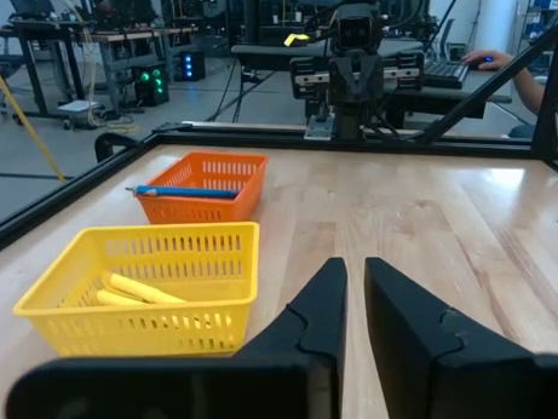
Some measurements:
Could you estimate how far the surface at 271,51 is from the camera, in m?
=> 1.115 m from the camera.
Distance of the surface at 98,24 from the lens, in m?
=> 4.184 m from the camera.
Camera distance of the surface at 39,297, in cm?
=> About 28.5 cm from the camera.
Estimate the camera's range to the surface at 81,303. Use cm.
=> Its depth is about 32.6 cm.
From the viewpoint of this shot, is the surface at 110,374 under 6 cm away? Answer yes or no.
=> Yes
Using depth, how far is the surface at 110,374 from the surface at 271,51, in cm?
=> About 117.4 cm, straight-line.
